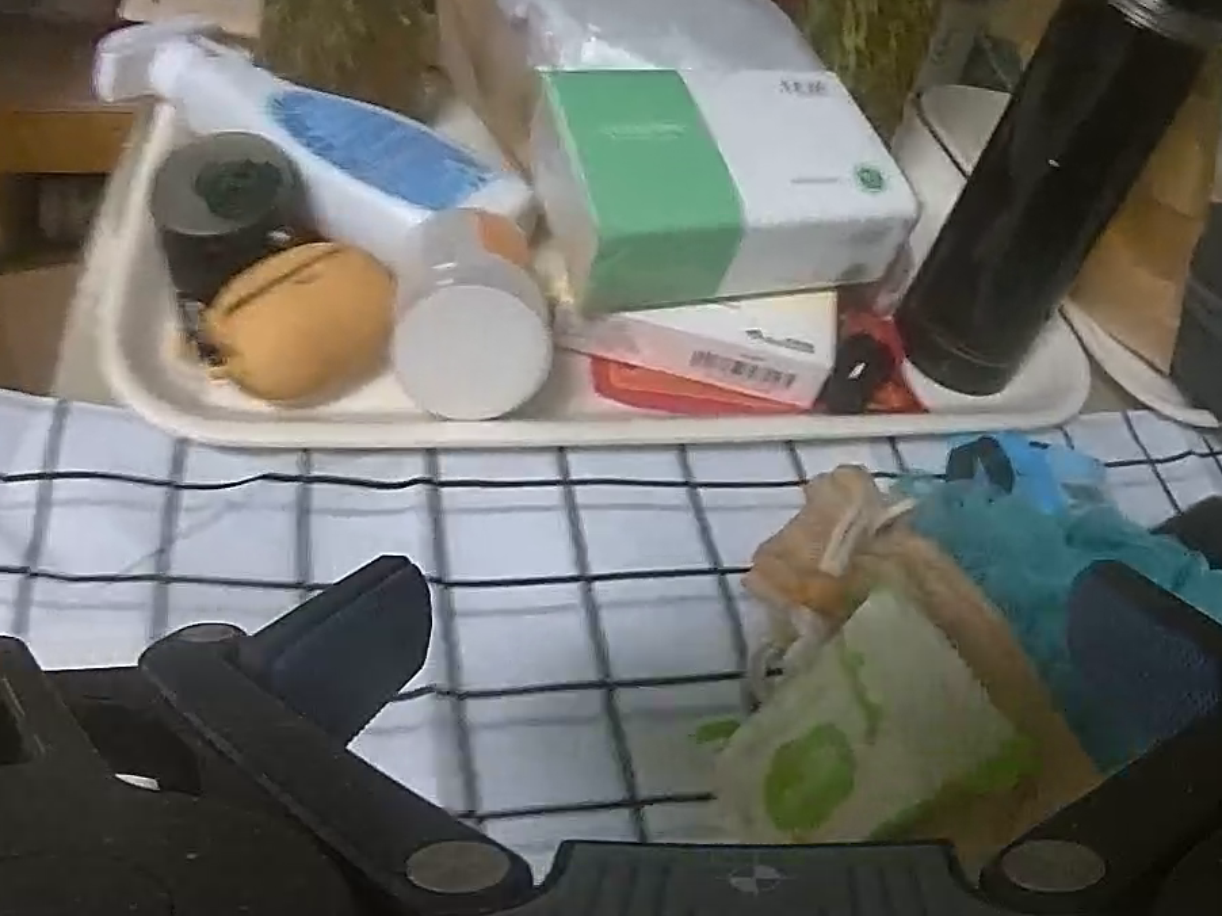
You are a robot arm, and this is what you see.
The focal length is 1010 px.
**Question:** how long is the tissue box located at (743, 182)
(in centimetres) Roughly is fine. Tell me briefly.
**Answer:** Maybe 14 cm.

**Question:** Please tell me whether the black-and-white checked cloth located at (599, 622) or the tissue box located at (743, 182) is farther from the camera. Tell me briefly.
**Answer:** The tissue box is further away.

